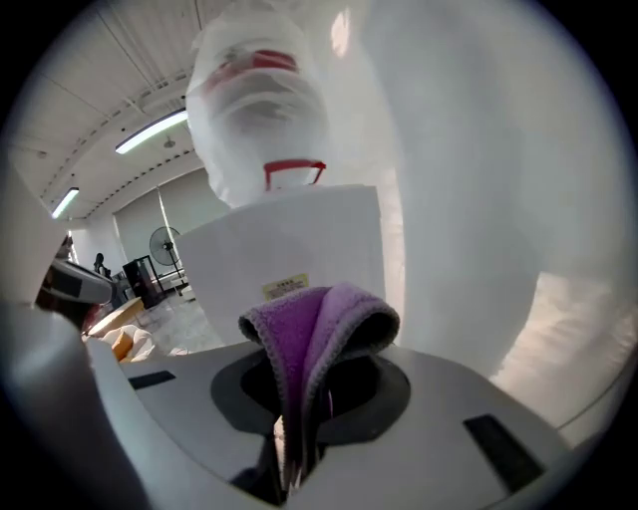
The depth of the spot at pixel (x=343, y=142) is 59 centimeters.
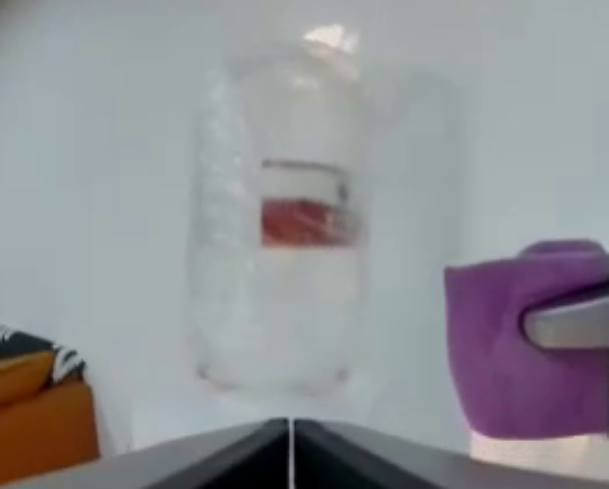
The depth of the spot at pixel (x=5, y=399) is 86 centimeters.
